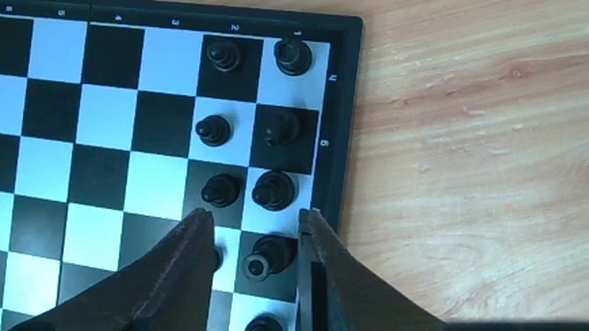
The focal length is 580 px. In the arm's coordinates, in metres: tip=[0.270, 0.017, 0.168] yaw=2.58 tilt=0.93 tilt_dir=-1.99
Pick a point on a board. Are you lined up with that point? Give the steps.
Board: pixel (85, 84)
Spot straight below the gripper: (324, 197)
Error right in the image: about -0.123 m
Error up in the image: about 0.058 m
Image right, in the arm's axes = (cos(yaw), sin(yaw)) = (cos(2.58), sin(2.58)) = (-0.846, 0.533)
Image up, in the arm's axes = (-sin(yaw), cos(yaw)) = (-0.533, -0.846)
Move = error right * image right + error up * image up = -0.123 * (-0.846, 0.533) + 0.058 * (-0.533, -0.846) = (0.073, -0.115) m
Target = tip + move = (0.270, 0.017) + (0.073, -0.115) = (0.343, -0.098) m
Distance to move = sqrt(0.073^2 + (-0.115)^2) = 0.136 m
Lined up (within 0.02 m)? 0.136 >= 0.02, so no
